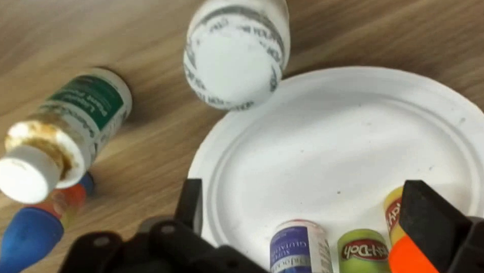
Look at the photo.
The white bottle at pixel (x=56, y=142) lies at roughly 18.3 centimeters from the camera.
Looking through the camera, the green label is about 21.4 centimeters away.
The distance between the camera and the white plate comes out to 24.5 centimeters.
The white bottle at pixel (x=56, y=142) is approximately 4.0 centimeters in width.
